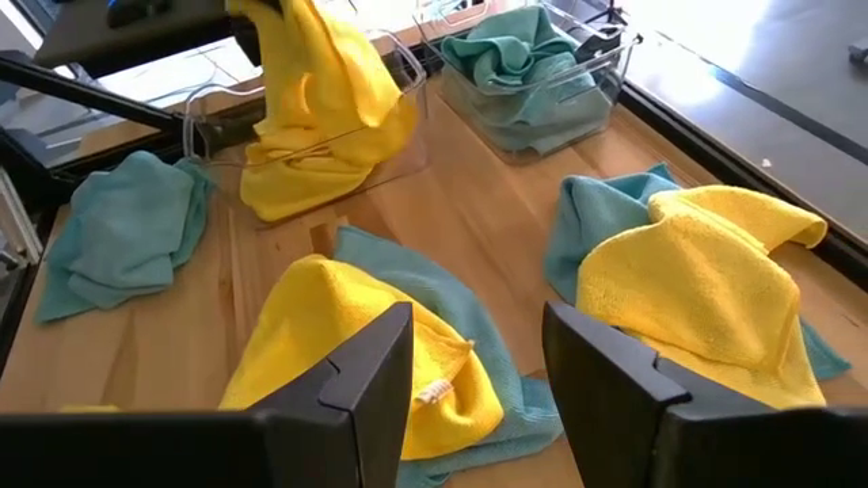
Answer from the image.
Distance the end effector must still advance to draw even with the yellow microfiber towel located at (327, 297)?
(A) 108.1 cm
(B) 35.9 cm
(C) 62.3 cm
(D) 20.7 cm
(D)
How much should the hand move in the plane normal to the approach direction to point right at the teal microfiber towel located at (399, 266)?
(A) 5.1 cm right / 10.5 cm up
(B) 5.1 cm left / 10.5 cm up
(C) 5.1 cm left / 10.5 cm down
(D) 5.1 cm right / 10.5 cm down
(C)
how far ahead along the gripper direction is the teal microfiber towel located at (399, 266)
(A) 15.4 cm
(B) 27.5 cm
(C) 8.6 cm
(B)
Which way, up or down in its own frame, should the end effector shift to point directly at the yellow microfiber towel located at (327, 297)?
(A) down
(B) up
(A)
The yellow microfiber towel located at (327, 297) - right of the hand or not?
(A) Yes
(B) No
(B)
